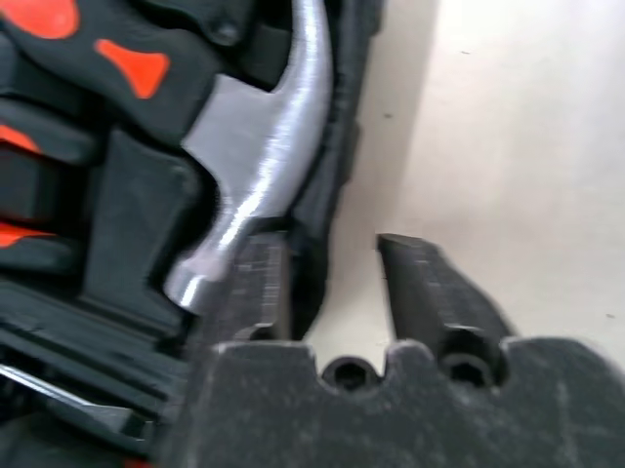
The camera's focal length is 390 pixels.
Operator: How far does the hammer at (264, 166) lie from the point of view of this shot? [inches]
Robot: 4.2 in.
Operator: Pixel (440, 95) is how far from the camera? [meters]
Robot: 0.114 m.
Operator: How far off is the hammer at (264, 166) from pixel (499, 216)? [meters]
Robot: 0.069 m.
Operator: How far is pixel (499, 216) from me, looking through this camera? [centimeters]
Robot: 11.1 cm.
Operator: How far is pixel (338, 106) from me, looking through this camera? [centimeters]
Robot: 10.8 cm.
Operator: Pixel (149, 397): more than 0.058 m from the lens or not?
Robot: Yes.
